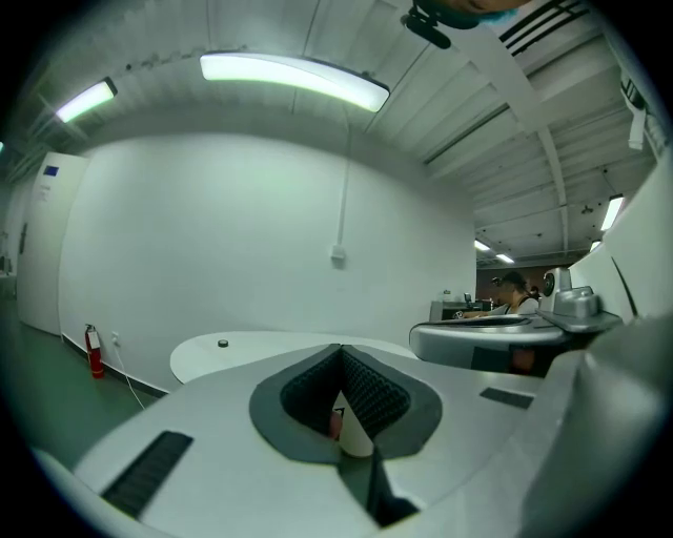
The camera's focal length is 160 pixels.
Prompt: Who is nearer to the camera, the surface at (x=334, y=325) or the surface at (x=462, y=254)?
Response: The surface at (x=334, y=325) is nearer the lens.

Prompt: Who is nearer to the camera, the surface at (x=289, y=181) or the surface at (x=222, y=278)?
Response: The surface at (x=222, y=278) is nearer the lens.

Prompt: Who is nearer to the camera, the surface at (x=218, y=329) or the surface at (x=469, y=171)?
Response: The surface at (x=218, y=329) is nearer the lens.

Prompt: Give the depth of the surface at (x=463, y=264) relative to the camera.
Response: Depth: 165.2 cm.

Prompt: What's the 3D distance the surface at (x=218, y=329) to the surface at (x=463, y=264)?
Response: About 246.8 cm.

